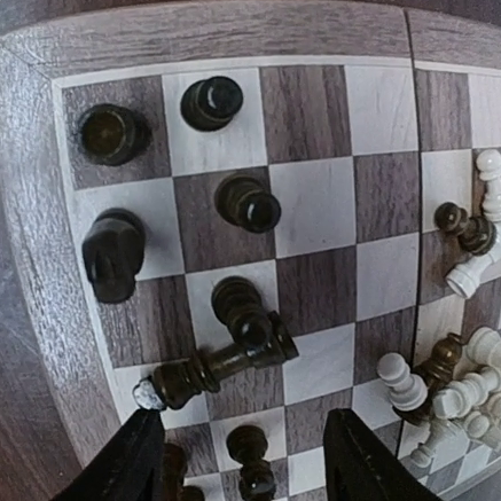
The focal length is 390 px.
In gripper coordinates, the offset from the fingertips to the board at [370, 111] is 1.7 inches to the right, 2.8 inches up and 2.6 inches forward.
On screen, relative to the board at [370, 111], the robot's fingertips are lower.
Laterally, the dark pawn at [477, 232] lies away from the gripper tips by 3.5 inches to the right.
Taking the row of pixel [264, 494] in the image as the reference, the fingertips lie above it.
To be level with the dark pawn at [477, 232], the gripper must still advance 2.2 inches.
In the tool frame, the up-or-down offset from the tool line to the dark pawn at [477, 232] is 1.2 inches up.
